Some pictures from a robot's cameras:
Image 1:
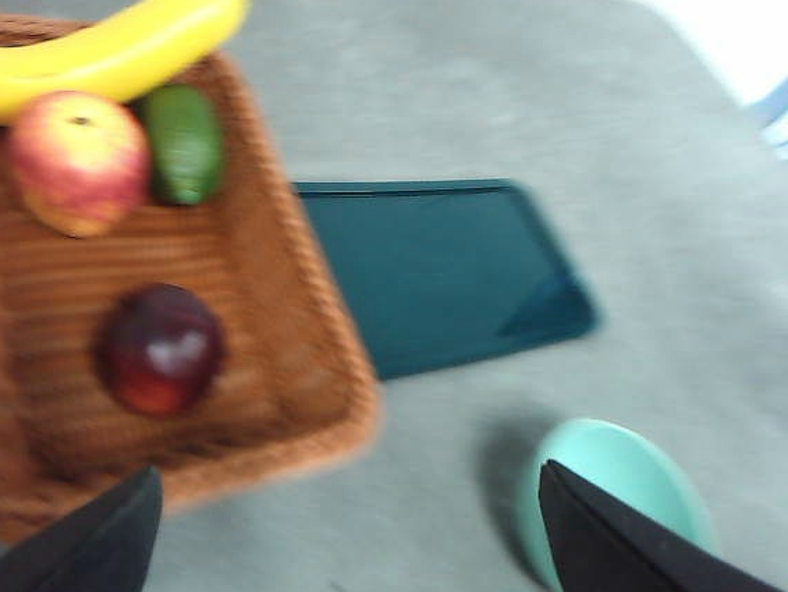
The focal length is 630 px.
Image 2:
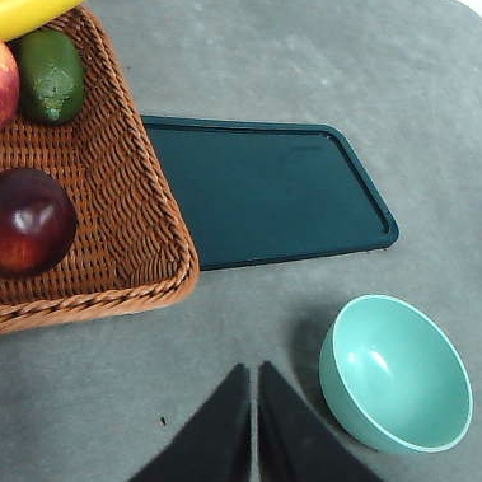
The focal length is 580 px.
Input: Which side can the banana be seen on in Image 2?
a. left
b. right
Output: a. left
